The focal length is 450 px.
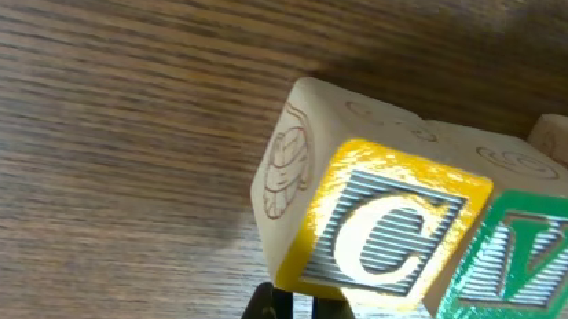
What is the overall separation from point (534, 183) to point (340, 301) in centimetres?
4.1

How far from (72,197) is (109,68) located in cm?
3.0

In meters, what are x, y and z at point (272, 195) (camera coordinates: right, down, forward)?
(-0.002, 0.007, 0.085)

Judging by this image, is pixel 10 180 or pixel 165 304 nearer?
pixel 10 180

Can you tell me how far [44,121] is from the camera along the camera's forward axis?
0.282 feet

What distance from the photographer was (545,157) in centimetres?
9.7

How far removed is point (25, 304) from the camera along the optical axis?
0.104 meters

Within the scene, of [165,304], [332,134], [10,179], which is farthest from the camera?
[165,304]

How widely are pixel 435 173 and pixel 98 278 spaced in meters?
0.080

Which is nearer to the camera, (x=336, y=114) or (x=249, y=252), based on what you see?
(x=336, y=114)

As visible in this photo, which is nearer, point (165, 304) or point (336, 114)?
point (336, 114)

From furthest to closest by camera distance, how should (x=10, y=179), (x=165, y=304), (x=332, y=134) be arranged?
1. (x=165, y=304)
2. (x=10, y=179)
3. (x=332, y=134)

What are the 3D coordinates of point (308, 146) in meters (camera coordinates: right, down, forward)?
(0.004, -0.002, 0.075)

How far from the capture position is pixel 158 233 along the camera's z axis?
4.02 inches

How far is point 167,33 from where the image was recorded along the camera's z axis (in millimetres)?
82

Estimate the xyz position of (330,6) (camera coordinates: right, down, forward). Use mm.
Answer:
(9, -30, 86)

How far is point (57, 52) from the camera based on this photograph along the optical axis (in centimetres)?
8.1

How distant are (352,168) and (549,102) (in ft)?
0.216

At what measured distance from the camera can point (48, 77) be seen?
82mm

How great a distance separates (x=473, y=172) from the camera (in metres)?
0.073

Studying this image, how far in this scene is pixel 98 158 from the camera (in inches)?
3.60

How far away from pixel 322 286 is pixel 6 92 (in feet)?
0.222
